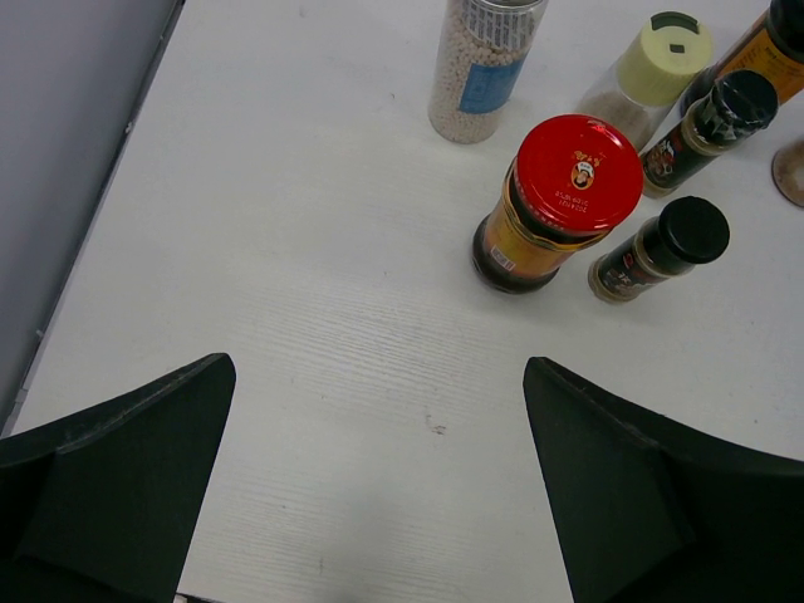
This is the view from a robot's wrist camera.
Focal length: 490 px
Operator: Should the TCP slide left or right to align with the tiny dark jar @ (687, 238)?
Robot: Right.
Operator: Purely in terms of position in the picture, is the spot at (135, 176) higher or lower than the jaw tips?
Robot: Higher.
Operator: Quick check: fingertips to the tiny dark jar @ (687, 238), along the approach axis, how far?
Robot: Roughly 12.2 centimeters.
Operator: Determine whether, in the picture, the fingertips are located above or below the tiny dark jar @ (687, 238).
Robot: Below.
